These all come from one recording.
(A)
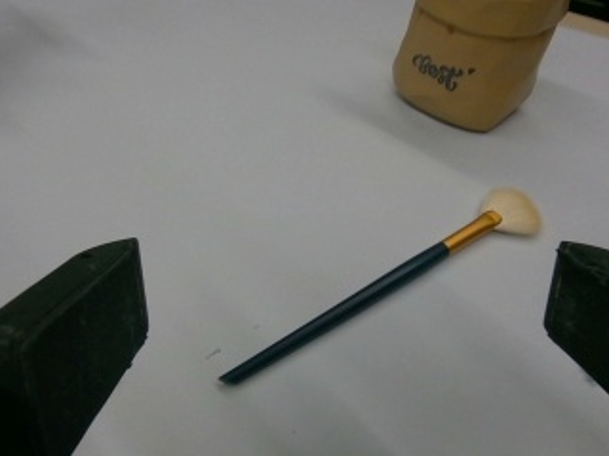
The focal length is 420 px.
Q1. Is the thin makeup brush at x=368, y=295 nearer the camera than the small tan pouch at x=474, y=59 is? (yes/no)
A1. yes

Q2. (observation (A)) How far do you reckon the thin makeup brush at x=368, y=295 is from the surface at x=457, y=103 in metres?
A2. About 0.136 metres apart.

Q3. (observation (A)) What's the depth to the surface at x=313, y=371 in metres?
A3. Looks like 0.154 metres.

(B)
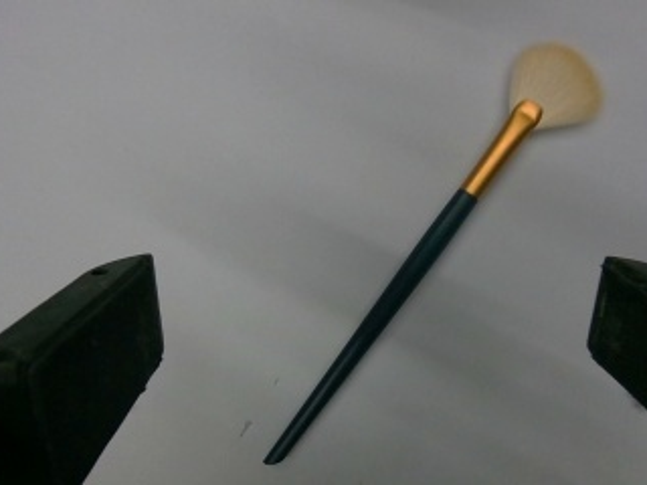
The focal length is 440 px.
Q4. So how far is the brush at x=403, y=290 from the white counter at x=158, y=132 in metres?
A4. roughly 0.107 metres

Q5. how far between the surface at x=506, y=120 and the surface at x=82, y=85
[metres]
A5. Straight line: 0.159 metres.

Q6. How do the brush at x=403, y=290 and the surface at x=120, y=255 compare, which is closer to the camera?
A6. That would be the brush at x=403, y=290.

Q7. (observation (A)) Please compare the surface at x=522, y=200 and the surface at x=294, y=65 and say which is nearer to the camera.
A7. I'd say the surface at x=522, y=200.

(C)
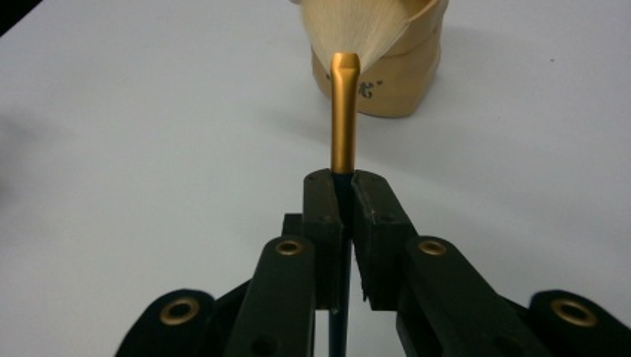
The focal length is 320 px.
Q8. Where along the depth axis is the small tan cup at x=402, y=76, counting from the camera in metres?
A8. The small tan cup at x=402, y=76 sits about 0.181 metres away.

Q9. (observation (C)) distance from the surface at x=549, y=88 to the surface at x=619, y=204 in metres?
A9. My estimate is 0.079 metres.

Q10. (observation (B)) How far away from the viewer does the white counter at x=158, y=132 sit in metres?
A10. 0.165 metres from the camera.

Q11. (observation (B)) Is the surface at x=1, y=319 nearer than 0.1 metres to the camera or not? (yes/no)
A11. no

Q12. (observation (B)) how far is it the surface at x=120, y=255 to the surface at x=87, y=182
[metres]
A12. 0.032 metres

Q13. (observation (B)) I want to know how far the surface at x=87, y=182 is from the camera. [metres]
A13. 0.169 metres or so.

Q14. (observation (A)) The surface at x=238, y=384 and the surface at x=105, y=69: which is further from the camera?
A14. The surface at x=105, y=69 is further.

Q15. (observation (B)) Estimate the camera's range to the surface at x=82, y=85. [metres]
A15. Looks like 0.173 metres.

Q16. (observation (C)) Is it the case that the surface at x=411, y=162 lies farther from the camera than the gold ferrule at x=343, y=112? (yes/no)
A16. yes

